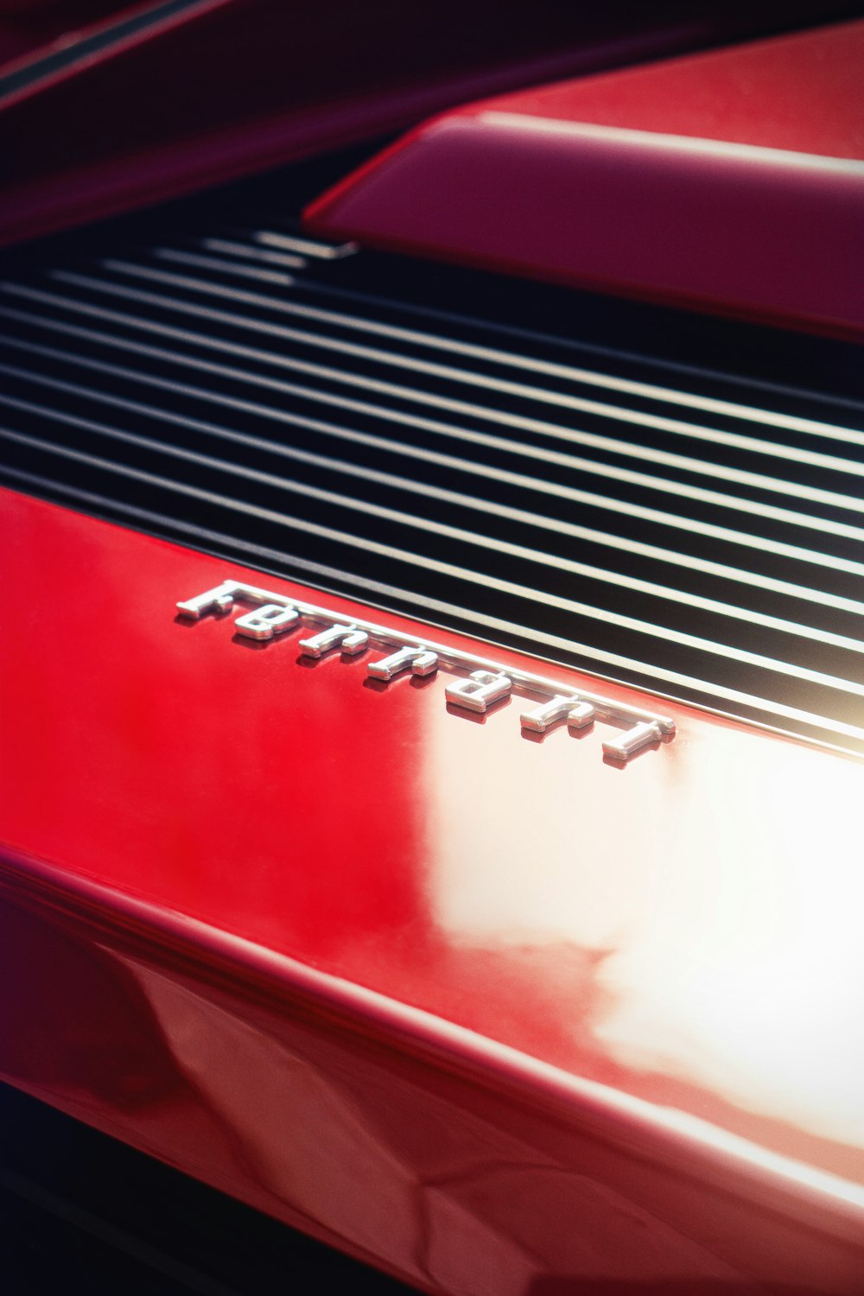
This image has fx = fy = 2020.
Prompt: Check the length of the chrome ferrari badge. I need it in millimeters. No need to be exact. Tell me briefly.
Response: Around 170 mm, longest side.

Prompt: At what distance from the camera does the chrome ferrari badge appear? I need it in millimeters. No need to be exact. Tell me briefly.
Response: Its depth is about 678 mm.

